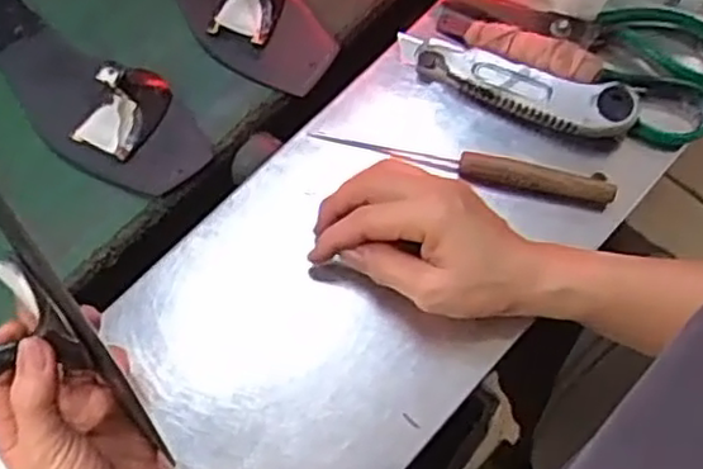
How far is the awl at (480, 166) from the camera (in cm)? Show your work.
Edges: (309, 136), (617, 192)
Real size across the view ≈ 20.2 cm
Size in pixels = √((617 − 309)² + (192 − 136)²) = 313 px
Focal length ≈ 830 px
Distance = focal length × real size / size in pixels = 830 × 20.2 / 313 = 53.6 cm
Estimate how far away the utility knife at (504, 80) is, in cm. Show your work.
Edges: (403, 62), (638, 121)
Real size across the view ≈ 16.1 cm
Size in pixels = √((638 − 403)² + (121 − 62)²) = 242 px
Distance = focal length × real size / size in pixels = 830 × 16.1 / 242 = 55.2 cm
